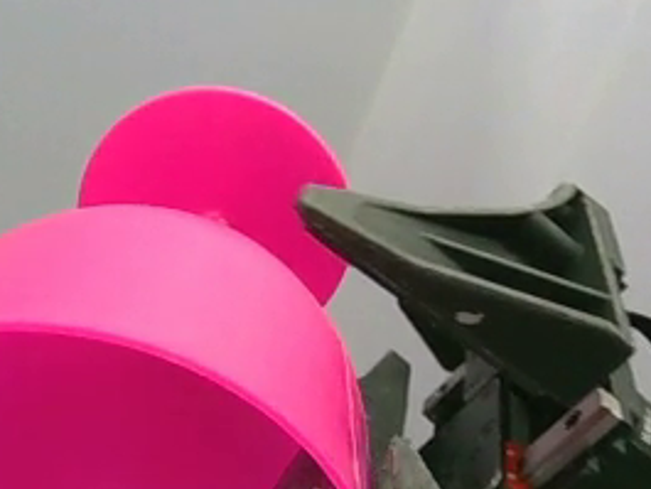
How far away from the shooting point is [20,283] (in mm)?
119

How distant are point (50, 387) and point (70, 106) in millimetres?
668

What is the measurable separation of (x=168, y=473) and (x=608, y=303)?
0.121m

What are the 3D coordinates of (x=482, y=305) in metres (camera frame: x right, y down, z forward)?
(0.035, 0.014, 0.213)

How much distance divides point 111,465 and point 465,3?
0.853 m

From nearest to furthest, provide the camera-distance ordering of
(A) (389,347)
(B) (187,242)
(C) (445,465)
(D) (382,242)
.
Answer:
(B) (187,242) → (D) (382,242) → (C) (445,465) → (A) (389,347)

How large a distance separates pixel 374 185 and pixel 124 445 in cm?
88.3

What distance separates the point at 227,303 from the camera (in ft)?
0.419

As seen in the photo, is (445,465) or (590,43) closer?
(445,465)

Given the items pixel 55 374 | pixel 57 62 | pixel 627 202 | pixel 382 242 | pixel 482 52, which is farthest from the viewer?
pixel 482 52

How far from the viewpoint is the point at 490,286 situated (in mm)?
213

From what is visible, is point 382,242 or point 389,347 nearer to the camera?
point 382,242

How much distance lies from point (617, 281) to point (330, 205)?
94mm

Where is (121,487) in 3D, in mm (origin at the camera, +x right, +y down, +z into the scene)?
(-36, 43, 170)

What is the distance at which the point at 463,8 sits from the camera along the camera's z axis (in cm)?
96.2

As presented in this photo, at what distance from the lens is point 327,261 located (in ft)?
0.862

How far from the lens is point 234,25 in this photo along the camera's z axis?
883 millimetres

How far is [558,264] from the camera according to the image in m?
0.262

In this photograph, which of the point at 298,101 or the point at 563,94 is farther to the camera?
the point at 298,101

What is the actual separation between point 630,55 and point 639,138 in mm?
73

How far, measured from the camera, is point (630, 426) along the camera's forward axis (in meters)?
0.232

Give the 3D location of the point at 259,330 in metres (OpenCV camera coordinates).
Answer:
(-0.009, 0.011, 0.126)

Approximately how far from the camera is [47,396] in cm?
16.9
